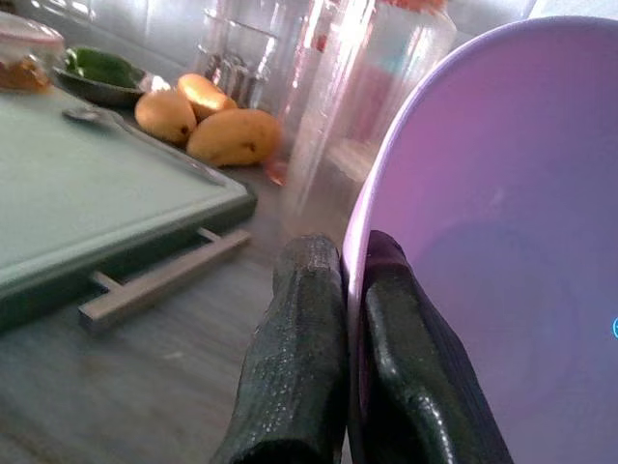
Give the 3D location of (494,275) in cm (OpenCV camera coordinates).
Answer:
(6.4, 1.7, 13.6)

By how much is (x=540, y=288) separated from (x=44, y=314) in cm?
22.3

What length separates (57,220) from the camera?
0.24m

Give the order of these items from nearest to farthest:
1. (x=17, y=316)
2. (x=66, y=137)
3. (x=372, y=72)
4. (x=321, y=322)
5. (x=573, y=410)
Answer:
1. (x=321, y=322)
2. (x=573, y=410)
3. (x=17, y=316)
4. (x=372, y=72)
5. (x=66, y=137)

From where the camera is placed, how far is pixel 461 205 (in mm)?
131

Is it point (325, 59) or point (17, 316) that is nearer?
point (17, 316)

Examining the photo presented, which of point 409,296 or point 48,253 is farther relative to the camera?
point 48,253

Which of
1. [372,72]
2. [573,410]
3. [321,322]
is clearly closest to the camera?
[321,322]

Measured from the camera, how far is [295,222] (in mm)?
333

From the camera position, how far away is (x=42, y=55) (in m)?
0.40

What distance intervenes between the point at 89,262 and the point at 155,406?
0.294 ft

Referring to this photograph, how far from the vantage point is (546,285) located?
0.457ft

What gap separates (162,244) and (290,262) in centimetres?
21.2

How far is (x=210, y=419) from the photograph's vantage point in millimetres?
175

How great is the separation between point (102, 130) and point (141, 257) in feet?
0.67

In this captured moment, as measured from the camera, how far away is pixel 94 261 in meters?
0.21

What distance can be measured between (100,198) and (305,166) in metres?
0.15

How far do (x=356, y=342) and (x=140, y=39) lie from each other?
1.03m

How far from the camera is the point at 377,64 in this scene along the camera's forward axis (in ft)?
0.88

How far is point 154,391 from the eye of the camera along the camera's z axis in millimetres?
178

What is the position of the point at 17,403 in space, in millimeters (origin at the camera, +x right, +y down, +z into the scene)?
(-116, 70, 156)

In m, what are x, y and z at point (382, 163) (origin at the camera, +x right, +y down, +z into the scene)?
(0.015, -0.013, 0.078)

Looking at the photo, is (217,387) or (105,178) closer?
(217,387)
